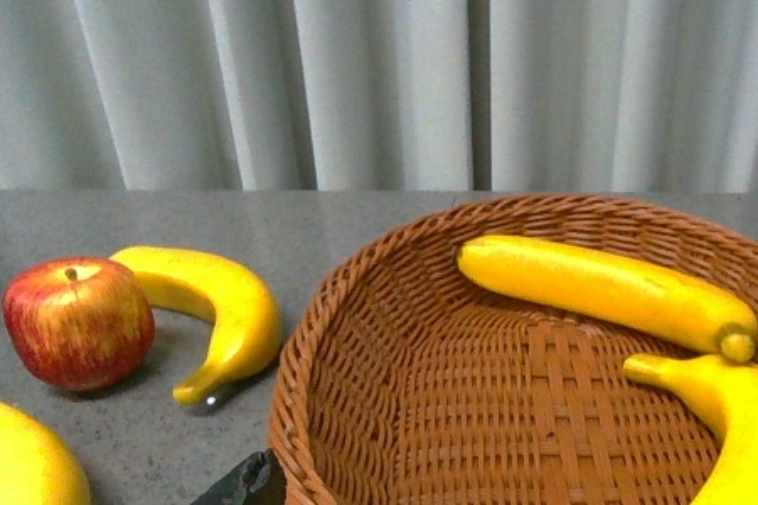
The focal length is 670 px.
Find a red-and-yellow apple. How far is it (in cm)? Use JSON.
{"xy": [76, 312], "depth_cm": 34.3}
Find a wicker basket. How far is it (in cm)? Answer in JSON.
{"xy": [487, 485], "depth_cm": 29.7}
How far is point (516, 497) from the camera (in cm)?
29.0
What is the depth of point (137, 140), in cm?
65.3
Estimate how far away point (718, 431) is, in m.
0.301
